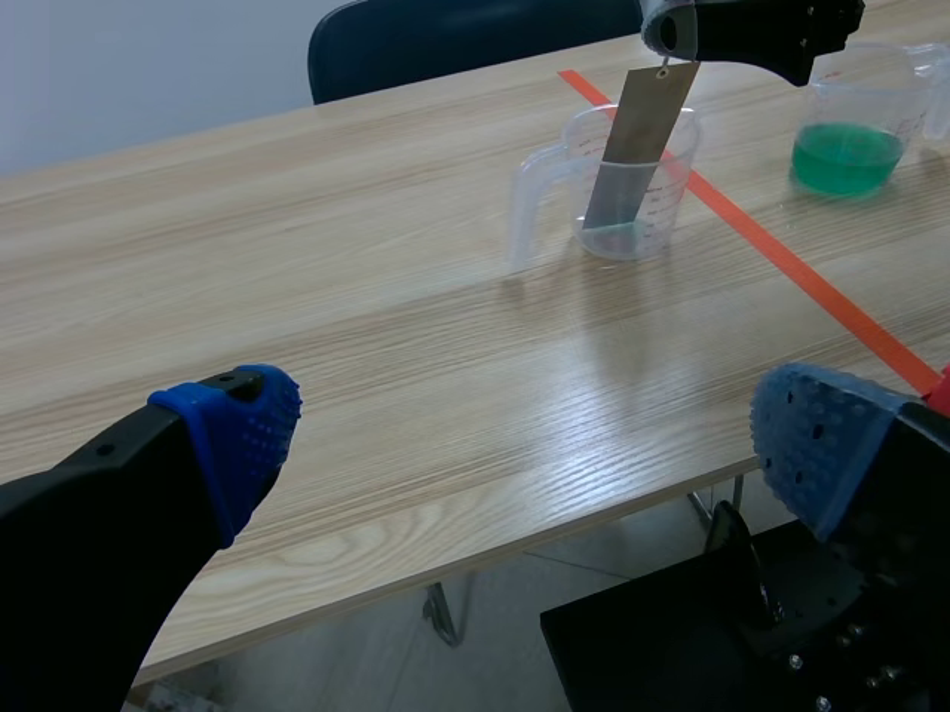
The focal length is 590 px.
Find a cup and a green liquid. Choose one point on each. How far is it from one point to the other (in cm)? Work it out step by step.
Cup: at (572, 162), depth ≈ 37.8 cm
Green liquid: at (839, 159), depth ≈ 44.5 cm
Offset in the image plane ≈ 21.9 cm
Depth offset = 44.5 - 37.8 = 6.7 cm
Total distance = √(offset in the image plane² + depth offset²) = √(21.9² + 6.7²) = 22.9 cm
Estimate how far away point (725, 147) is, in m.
0.53
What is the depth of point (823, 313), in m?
0.38
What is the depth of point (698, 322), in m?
0.38
